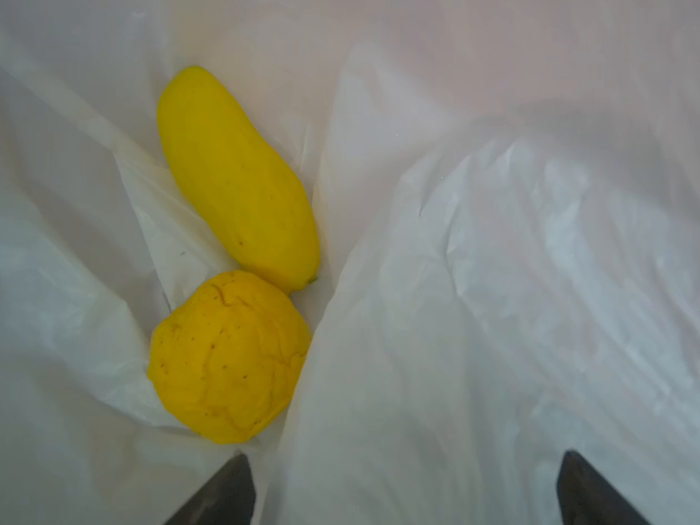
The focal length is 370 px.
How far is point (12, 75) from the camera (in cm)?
22.3
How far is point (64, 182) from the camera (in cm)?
21.3
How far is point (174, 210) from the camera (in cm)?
23.1
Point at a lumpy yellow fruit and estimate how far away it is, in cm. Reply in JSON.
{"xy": [228, 354], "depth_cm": 17.4}
